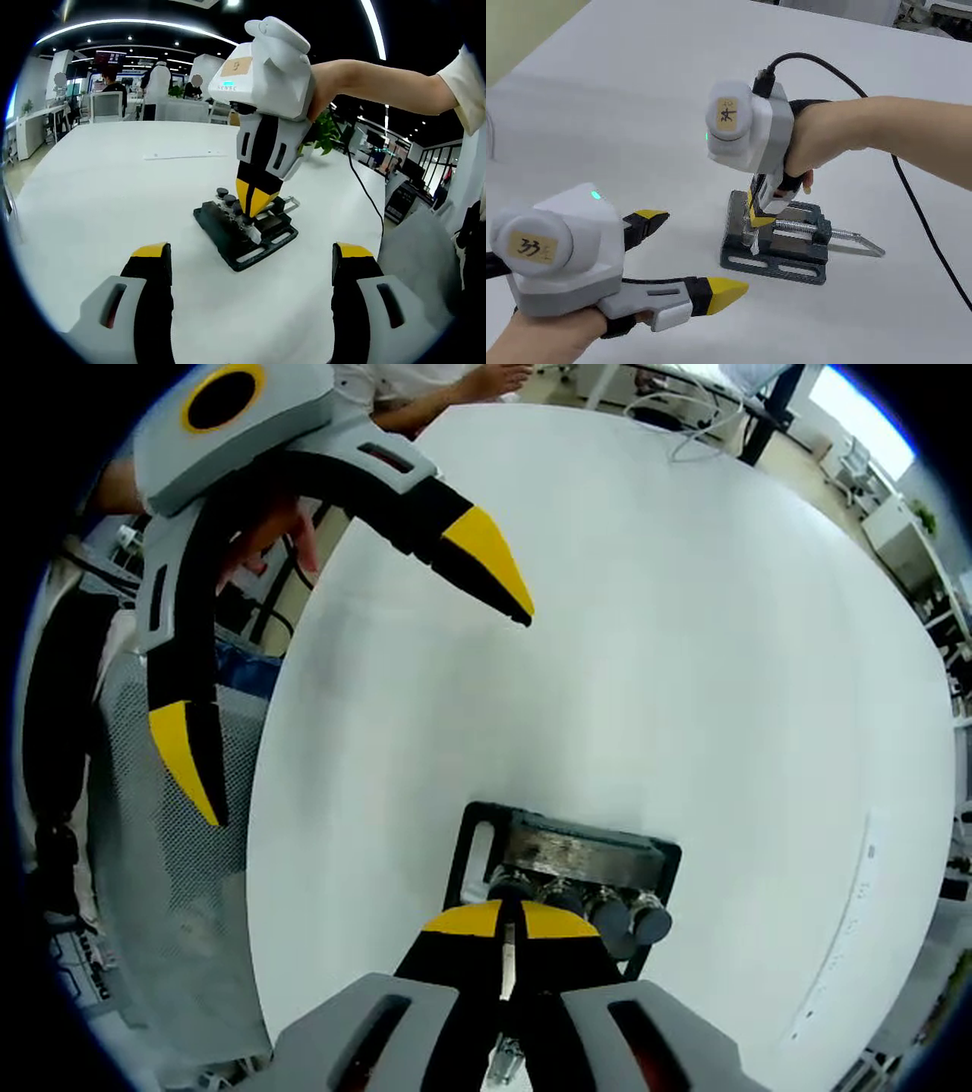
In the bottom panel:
### nearer the camera? pixel (730, 795) or pixel (591, 846)
pixel (591, 846)

### For this image, determine the depth of pixel (580, 881). Report lengths in inches. Just the number.
5.5

### Quick one: depth of the vise at (584, 853)? Report lengths in inches. Just the number.
5.6

### How far back from the lens is pixel (725, 790)? Report lengths in inches. Just the number.
7.1

### Find which of pixel (529, 527) and pixel (267, 645) lies farther from the camera.
pixel (267, 645)

### Pixel (709, 956): more than 13 inches from the lens or not? Yes or no?
No.

### Estimate the true distance between pixel (725, 790) and the vise at (584, 853). Report lengths in inches. Just the number.
4.7

